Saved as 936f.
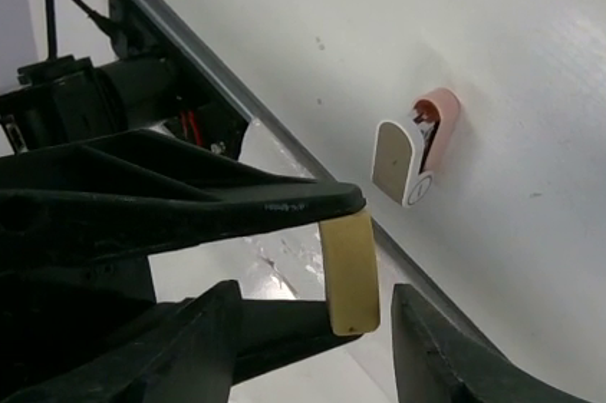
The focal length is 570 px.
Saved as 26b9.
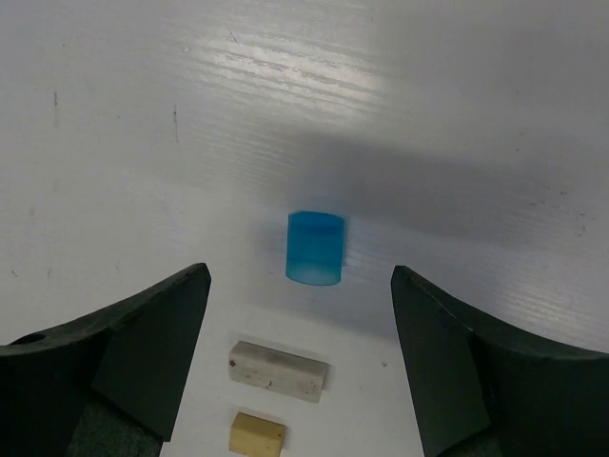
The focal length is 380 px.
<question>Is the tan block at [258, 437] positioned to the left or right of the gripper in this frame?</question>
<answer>Left.</answer>
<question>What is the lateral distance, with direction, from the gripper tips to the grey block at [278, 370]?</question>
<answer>Left: 0.013m.</answer>
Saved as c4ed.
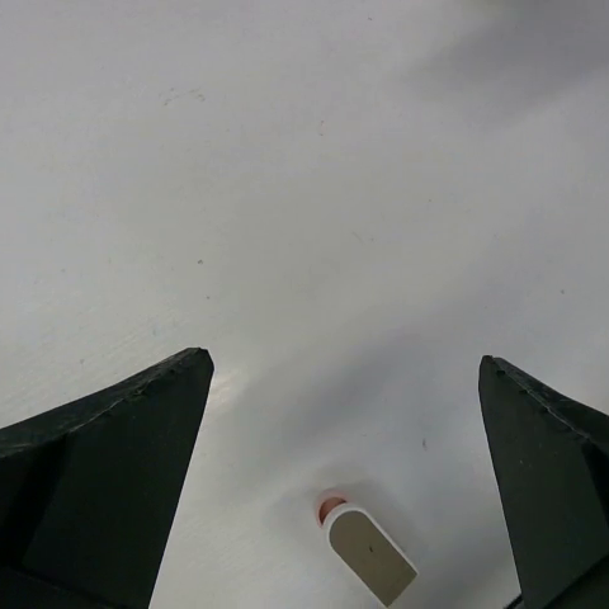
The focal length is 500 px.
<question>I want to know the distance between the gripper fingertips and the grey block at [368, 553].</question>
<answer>About 0.156m.</answer>
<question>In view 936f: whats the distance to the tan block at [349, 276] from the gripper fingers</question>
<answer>About 0.011m.</answer>
